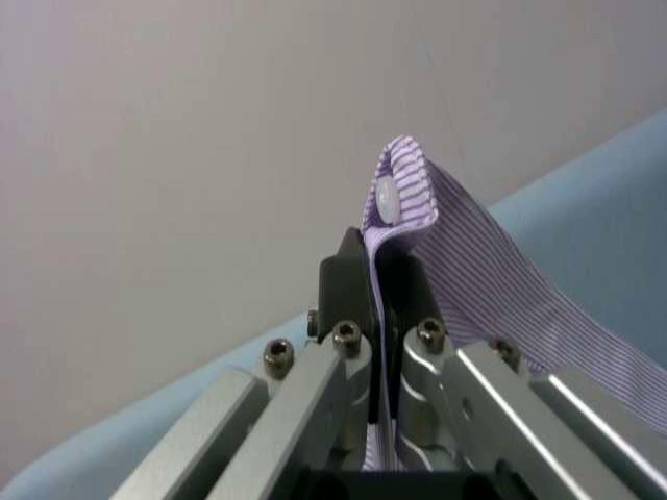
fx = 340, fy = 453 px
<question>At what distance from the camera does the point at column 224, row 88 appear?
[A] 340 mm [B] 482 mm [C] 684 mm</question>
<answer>[C] 684 mm</answer>
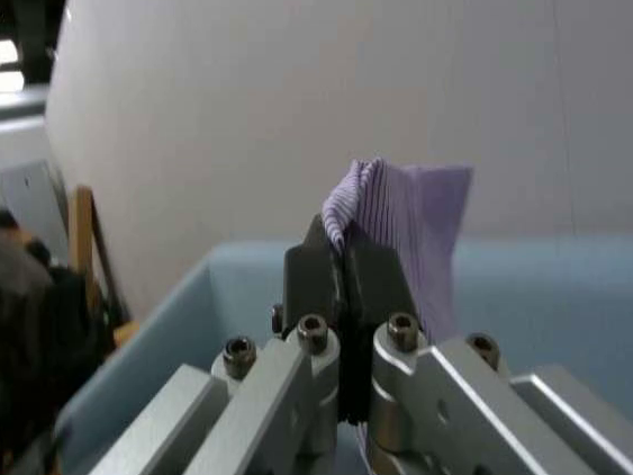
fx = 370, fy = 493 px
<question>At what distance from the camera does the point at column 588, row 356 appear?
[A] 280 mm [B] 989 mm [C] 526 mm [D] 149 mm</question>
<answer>[C] 526 mm</answer>
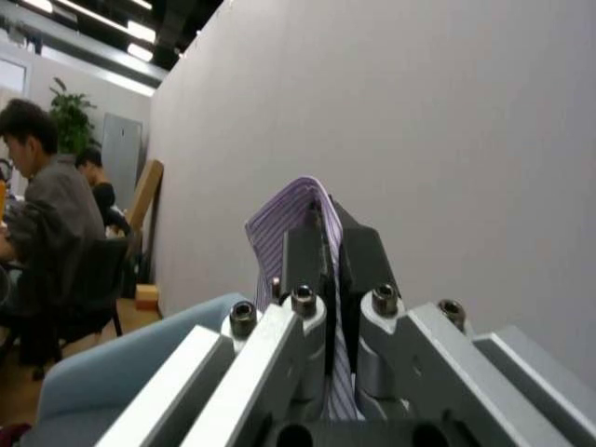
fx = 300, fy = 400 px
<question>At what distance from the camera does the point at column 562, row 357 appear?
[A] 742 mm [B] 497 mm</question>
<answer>[B] 497 mm</answer>
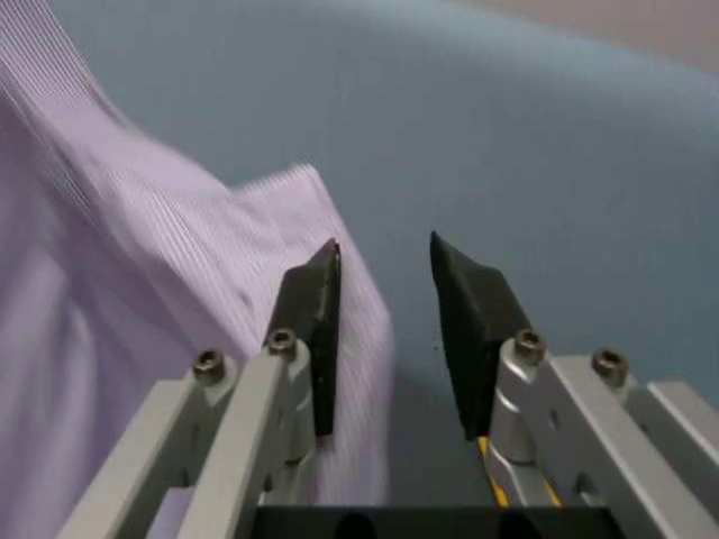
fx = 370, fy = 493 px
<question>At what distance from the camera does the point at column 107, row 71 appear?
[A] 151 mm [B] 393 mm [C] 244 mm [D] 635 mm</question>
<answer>[D] 635 mm</answer>
